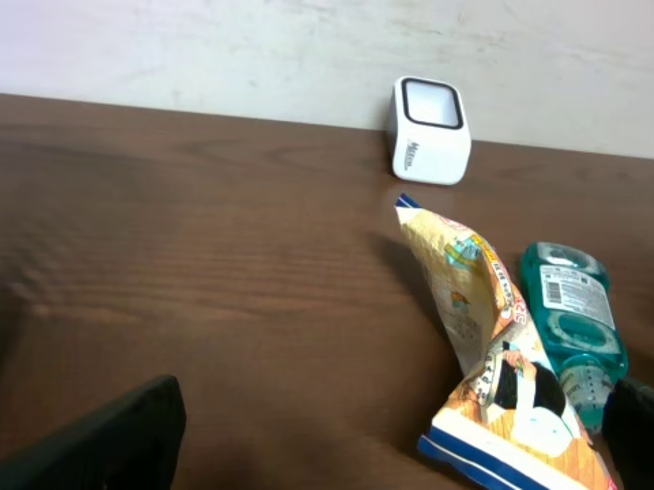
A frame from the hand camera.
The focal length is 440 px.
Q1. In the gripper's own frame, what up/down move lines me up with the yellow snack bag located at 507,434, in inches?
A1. down by 3.6

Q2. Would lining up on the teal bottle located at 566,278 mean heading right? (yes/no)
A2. Yes.

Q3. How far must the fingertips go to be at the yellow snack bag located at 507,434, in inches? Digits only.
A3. 5.0

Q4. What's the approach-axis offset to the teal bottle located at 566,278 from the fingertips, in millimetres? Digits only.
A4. 245

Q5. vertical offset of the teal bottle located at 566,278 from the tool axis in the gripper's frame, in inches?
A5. down by 4.4

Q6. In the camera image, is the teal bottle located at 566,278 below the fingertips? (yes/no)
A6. No.

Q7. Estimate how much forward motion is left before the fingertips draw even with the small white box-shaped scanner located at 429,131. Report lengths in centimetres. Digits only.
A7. 43.1

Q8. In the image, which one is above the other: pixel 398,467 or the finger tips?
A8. The finger tips.

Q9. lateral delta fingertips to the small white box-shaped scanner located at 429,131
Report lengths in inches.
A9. right by 1.7

